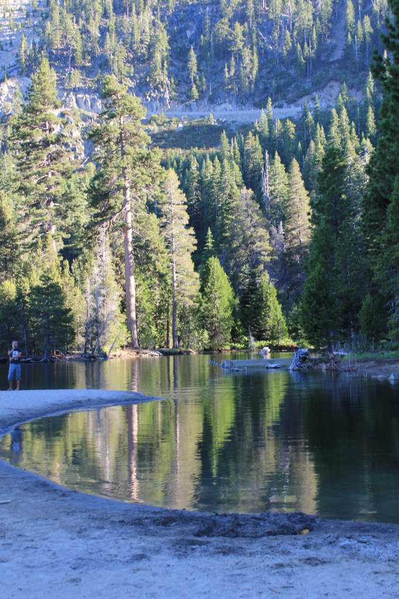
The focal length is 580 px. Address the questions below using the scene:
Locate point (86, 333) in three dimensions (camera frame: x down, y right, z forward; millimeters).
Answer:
(2994, -9903, 51031)

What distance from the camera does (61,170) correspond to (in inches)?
2496

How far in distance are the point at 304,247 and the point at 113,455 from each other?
6598 centimetres

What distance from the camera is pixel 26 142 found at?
62.8m

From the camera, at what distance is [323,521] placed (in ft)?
22.9

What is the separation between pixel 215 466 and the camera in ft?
33.6

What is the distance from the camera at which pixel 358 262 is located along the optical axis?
3747 centimetres

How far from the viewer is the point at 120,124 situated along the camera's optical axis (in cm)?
5216

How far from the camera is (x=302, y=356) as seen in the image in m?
34.9

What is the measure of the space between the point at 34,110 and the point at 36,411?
2104 inches

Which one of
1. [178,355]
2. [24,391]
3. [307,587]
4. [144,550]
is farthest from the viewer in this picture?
[178,355]

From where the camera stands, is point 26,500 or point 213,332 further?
point 213,332

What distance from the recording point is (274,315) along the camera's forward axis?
217 ft

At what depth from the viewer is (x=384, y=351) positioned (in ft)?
107

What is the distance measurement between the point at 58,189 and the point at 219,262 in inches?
938

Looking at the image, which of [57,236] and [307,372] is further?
[57,236]

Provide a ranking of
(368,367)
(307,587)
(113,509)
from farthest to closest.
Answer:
1. (368,367)
2. (113,509)
3. (307,587)

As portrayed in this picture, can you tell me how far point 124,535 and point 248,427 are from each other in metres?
8.34

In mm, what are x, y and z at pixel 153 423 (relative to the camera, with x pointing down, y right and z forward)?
(3193, -1180, 14984)

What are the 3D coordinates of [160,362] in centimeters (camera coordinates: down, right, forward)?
(478, -300, 4438)

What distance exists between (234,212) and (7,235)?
28566 millimetres

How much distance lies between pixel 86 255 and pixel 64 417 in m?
42.4

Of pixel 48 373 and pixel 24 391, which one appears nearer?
pixel 24 391
